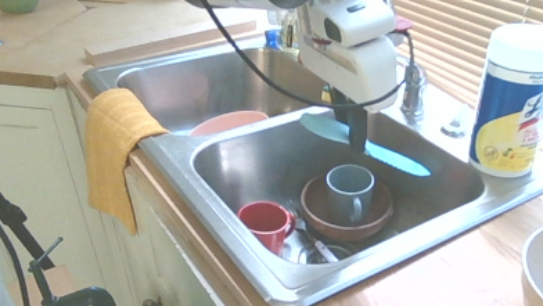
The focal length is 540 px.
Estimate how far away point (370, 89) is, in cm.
59.5
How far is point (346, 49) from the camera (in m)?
0.59
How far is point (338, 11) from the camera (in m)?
0.58
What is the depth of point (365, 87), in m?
0.60
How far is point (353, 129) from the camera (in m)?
0.71
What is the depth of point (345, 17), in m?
0.58
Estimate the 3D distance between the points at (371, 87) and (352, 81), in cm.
4.0
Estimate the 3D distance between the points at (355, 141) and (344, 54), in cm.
13.5
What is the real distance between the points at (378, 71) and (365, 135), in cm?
14.5
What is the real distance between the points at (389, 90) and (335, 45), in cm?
7.9
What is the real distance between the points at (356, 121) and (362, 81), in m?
0.11
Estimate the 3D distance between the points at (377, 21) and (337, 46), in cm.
5.4
